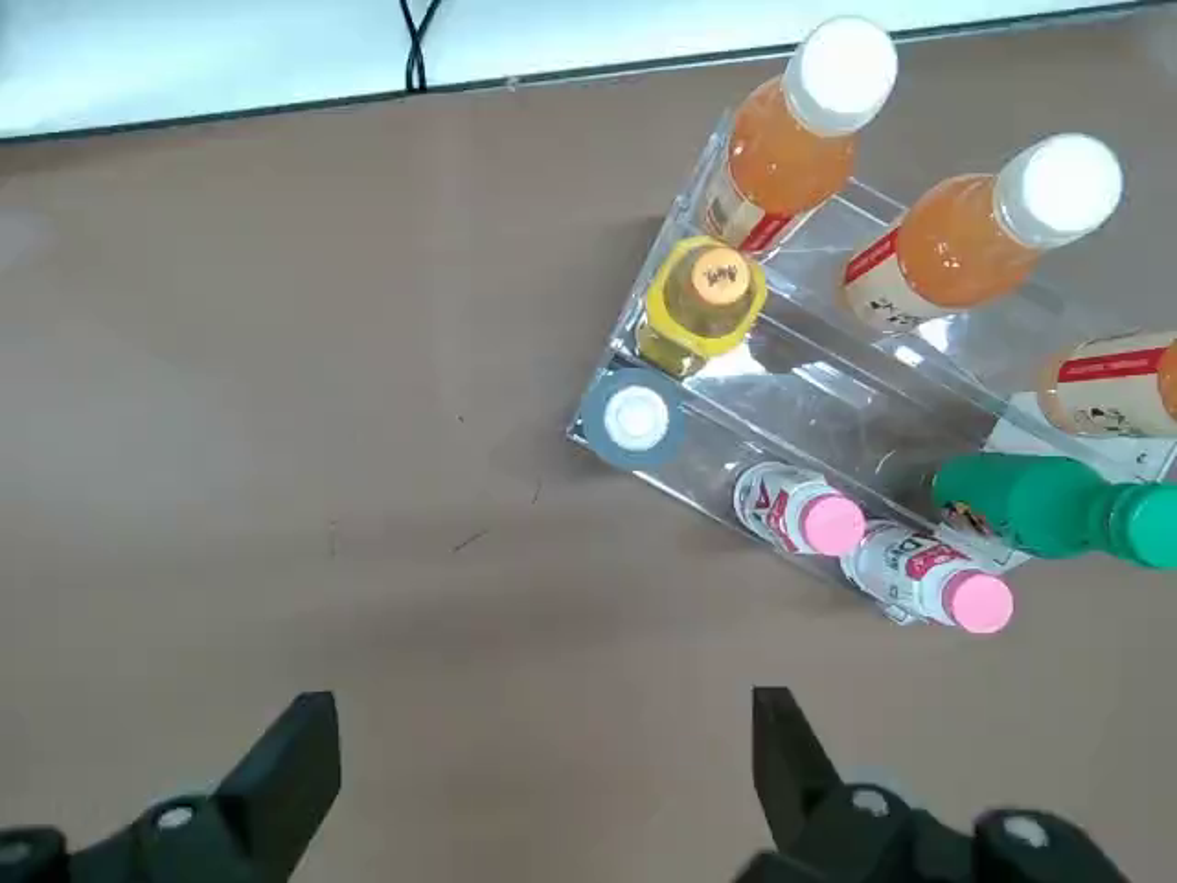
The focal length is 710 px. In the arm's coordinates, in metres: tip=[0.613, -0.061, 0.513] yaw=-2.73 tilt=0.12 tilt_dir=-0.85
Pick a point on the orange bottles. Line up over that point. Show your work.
Orange bottles: at (960, 243)
Spot straight below the gripper: (604, 502)
Offset right in the image ≈ 0.169 m
Offset up in the image ≈ 0.142 m
Image right, in the arm's axes = (cos(yaw), sin(yaw)) = (cos(-2.73), sin(-2.73)) = (-0.916, -0.400)
Image up, in the arm's axes = (-sin(yaw), cos(yaw)) = (0.400, -0.916)
Move = offset right × image right + offset up × image up = 0.169 × (-0.916, -0.400) + 0.142 × (0.400, -0.916) = (-0.098, -0.198) m
New position = tip + move = (0.613, -0.061) + (-0.098, -0.198) = (0.515, -0.259) m
Length of the move = √((-0.098)² + (-0.198)²) = 0.221 m
Lined up before the move (within 0.02 m)? 0.221 ≥ 0.02, so no
